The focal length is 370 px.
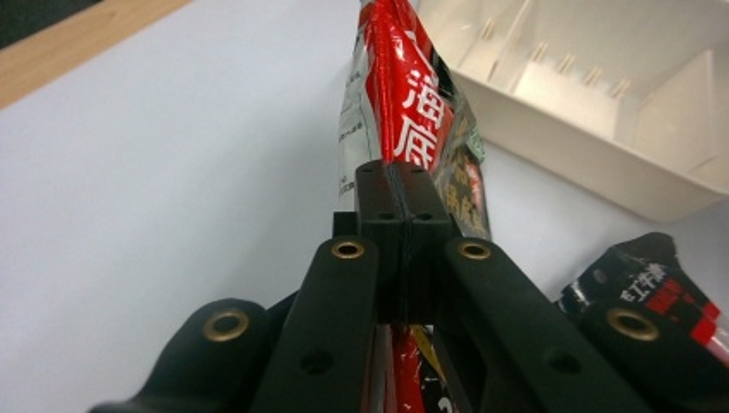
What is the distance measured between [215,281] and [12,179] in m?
0.128

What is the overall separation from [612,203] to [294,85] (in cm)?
24.8

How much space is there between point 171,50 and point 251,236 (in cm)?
16.9

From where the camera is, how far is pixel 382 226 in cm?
8.4

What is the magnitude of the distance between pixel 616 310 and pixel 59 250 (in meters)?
0.236

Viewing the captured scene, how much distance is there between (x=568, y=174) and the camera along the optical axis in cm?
26.0

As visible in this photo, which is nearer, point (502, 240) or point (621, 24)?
point (502, 240)

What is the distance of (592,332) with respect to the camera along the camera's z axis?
2.21 inches

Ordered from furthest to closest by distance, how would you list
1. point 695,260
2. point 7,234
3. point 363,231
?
point 695,260 > point 7,234 > point 363,231

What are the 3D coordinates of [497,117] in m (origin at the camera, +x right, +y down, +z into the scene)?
(0.089, -0.059, 0.248)

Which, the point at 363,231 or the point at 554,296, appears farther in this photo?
the point at 554,296

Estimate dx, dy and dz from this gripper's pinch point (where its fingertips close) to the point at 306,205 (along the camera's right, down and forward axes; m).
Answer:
(-0.040, 0.004, 0.119)

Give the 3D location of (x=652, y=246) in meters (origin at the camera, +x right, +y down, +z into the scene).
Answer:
(0.180, 0.025, 0.232)

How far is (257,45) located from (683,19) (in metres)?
0.319

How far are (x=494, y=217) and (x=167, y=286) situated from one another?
196mm

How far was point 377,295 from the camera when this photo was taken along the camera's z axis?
0.071 m

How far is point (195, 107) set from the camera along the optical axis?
0.827ft

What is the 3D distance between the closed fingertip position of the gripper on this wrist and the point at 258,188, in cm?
13.9

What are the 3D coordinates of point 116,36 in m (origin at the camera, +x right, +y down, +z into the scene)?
(-0.196, -0.134, 0.292)

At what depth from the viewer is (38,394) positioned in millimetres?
158

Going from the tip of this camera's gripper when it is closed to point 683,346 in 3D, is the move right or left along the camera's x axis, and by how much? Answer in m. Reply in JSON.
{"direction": "right", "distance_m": 0.041}

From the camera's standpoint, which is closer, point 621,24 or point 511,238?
point 511,238

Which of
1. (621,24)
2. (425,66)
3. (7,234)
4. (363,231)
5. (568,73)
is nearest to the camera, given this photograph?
(363,231)

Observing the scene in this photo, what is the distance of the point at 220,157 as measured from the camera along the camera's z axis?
234 millimetres

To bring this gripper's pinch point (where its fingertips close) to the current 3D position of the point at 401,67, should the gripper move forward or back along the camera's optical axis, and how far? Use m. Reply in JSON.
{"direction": "forward", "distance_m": 0.023}

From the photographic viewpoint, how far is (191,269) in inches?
7.70

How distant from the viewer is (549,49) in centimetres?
32.5
